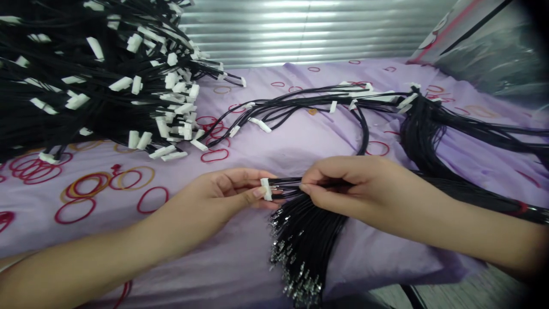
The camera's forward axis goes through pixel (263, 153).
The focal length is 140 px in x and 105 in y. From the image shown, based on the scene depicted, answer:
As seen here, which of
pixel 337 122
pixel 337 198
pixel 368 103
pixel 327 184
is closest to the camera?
pixel 337 198

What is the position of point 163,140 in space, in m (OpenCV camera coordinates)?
(-0.153, -0.027, 0.206)

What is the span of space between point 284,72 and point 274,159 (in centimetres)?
37.3

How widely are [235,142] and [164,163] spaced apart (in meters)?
0.110

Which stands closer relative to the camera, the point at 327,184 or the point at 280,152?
the point at 327,184

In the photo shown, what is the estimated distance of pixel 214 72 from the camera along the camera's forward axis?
281mm

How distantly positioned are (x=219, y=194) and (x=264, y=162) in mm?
89

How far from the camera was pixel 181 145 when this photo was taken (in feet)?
0.714

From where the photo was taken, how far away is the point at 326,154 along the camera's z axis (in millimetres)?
204

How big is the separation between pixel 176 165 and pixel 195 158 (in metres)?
0.029

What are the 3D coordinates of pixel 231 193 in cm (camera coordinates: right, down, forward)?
(-3.6, 5.7, 14.9)

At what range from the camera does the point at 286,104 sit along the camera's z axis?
0.934 feet

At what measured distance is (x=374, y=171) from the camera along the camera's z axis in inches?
3.55

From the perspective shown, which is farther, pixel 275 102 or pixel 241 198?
pixel 275 102

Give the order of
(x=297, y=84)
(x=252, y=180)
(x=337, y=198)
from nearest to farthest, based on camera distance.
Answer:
(x=337, y=198), (x=252, y=180), (x=297, y=84)

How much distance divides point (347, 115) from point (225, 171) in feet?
0.894

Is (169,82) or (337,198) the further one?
(169,82)

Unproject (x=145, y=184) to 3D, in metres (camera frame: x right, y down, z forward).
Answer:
(-0.156, 0.052, 0.178)

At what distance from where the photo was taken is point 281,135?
0.750 ft

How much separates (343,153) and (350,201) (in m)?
0.129

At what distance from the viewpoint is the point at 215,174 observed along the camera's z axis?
0.420ft

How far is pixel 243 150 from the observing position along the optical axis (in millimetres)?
209

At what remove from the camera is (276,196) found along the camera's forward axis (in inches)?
5.81
